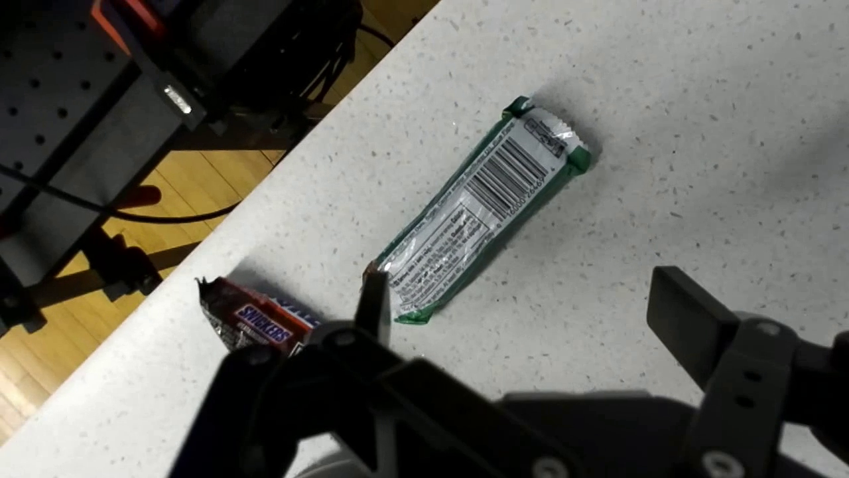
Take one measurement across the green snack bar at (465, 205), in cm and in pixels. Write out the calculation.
Real size ≈ 4.0 cm
Edge pixels: (445, 184), (501, 243)
Apparent size = sqrt((501 - 445)^2 + (243 - 184)^2) = 81 px
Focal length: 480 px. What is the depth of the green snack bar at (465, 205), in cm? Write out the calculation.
Depth = focal length * real size / apparent size = 480 * 4.0 / 81 = 23.7 cm
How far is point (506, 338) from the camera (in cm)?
26.5
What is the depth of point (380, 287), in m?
0.144
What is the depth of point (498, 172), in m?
0.225
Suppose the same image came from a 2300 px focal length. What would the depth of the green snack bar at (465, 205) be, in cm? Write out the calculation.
Depth = focal length * real size / apparent size = 2300 * 4.0 / 81 = 113.6 cm
